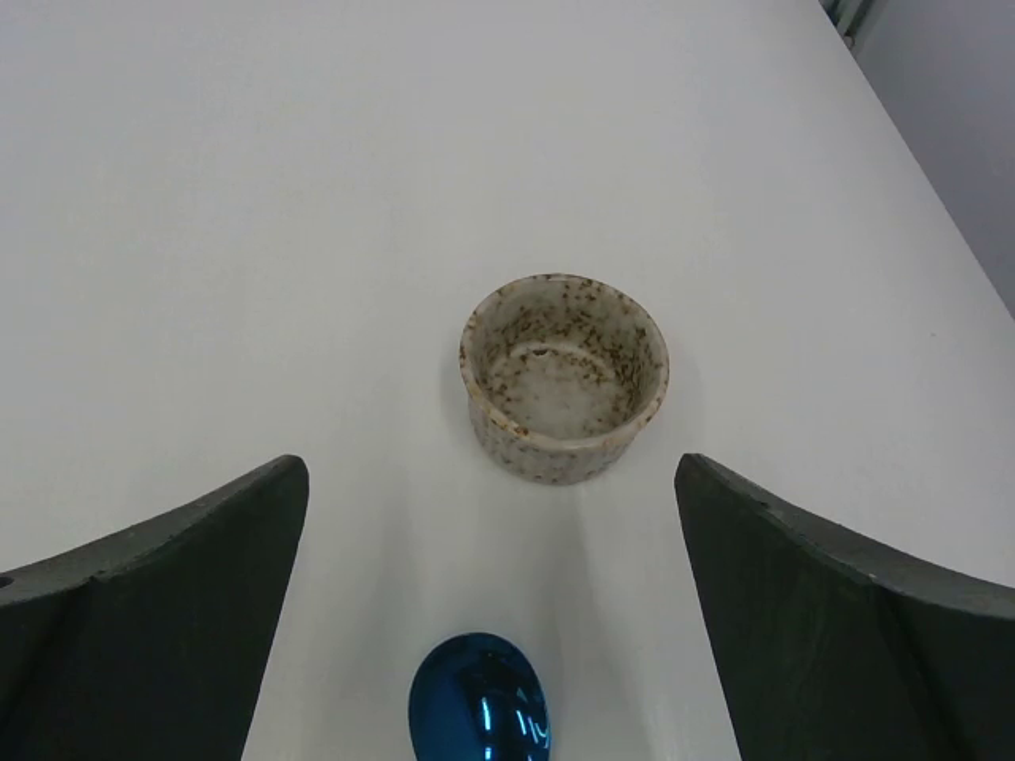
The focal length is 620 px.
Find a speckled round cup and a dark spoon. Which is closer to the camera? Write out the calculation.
Speckled round cup: pixel (562, 355), depth ~ 25.3 cm
Dark spoon: pixel (478, 704), depth ~ 17.1 cm
Compare the depths: 17.1 < 25.3
Closer to the camera: dark spoon
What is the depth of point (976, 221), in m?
0.347
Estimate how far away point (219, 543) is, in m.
0.103
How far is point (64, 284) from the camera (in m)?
0.263
